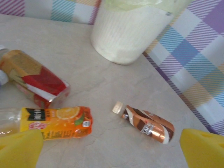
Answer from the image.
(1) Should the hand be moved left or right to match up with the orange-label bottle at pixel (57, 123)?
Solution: Left.
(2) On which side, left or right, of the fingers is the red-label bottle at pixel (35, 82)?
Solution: Left.
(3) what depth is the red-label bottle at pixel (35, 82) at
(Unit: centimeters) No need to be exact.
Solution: Roughly 26cm.
